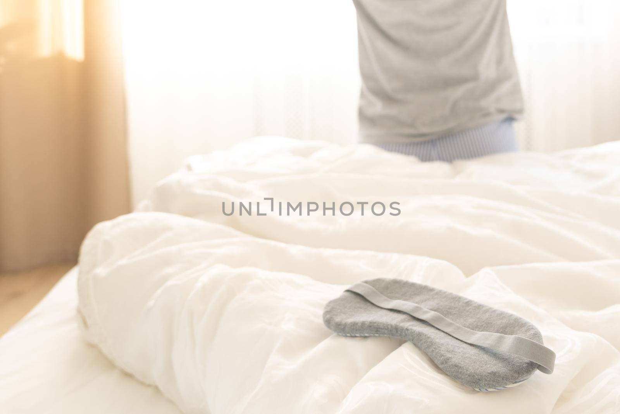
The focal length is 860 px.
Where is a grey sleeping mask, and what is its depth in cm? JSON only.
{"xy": [444, 331], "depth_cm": 75.0}
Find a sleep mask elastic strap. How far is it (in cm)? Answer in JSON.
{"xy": [464, 332], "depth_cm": 74.1}
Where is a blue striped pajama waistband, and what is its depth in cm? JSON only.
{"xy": [461, 144], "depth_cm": 176.1}
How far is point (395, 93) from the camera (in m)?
1.820
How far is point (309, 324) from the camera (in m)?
0.822
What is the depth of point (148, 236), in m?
1.061
